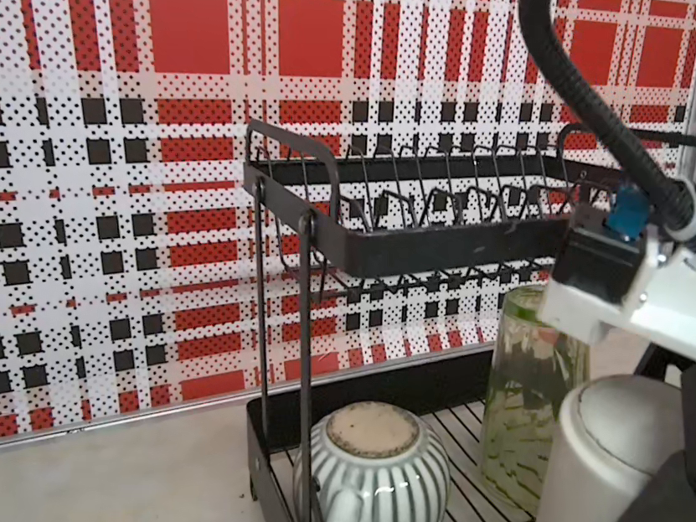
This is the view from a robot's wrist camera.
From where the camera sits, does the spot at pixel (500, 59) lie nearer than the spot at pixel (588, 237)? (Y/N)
N
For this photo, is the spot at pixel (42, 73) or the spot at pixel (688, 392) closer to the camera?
the spot at pixel (688, 392)
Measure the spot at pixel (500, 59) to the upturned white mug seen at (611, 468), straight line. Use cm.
51.9 centimeters
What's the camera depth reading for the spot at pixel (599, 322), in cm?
22.3 centimeters
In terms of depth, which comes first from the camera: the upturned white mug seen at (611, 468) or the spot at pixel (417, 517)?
the upturned white mug seen at (611, 468)
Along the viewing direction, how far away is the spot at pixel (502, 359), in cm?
40.3 centimeters
